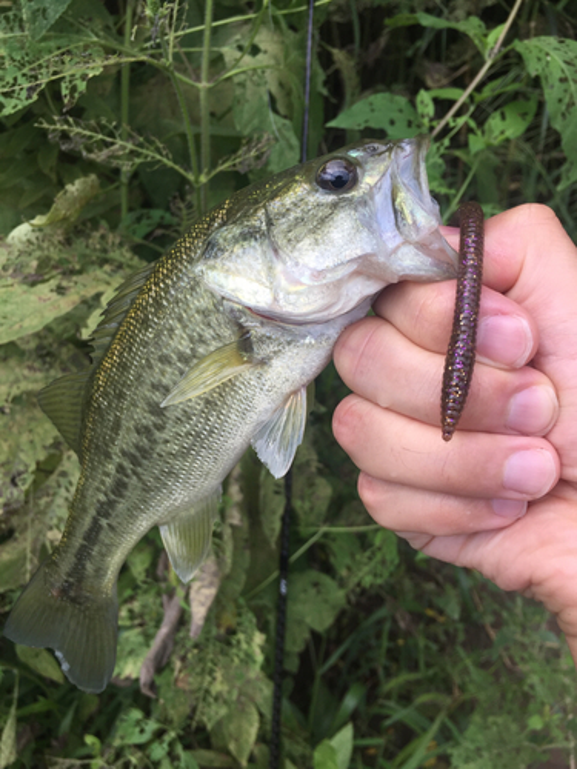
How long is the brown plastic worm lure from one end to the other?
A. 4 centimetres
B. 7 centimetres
B
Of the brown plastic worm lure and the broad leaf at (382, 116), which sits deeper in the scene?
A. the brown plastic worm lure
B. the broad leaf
B
